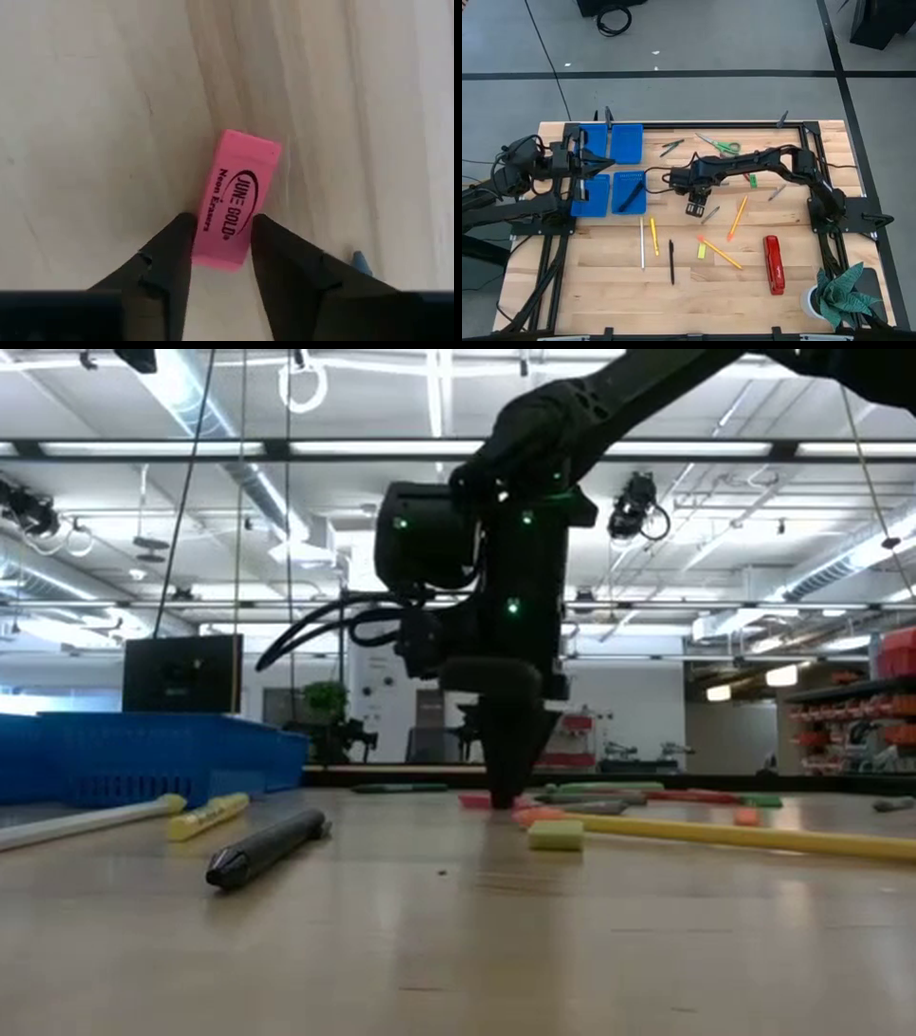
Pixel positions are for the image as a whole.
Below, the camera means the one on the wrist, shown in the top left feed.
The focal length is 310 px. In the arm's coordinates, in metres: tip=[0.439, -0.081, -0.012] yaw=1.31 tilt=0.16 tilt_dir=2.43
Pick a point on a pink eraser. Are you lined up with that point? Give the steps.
Pink eraser: at (235, 214)
Going straight down, the gripper lands at: (225, 226)
Gap right in the picture: about -0.001 m
Gap up in the picture: about 0.011 m
Picture right, in the arm's axes = (cos(yaw), sin(yaw)) = (cos(1.31), sin(1.31)) = (0.258, 0.966)
Picture up, in the arm's axes = (-sin(yaw), cos(yaw)) = (-0.966, 0.258)
Move = gap right * picture right + gap up * picture up = -0.001 * (0.258, 0.966) + 0.011 * (-0.966, 0.258) = (-0.011, 0.002) m
New position = tip + move = (0.439, -0.081) + (-0.011, 0.002) = (0.428, -0.079) m
Distance to move = sqrt((-0.011)^2 + 0.002^2) = 0.011 m
Lined up (within 0.02 m)? 0.011 < 0.02, so yes
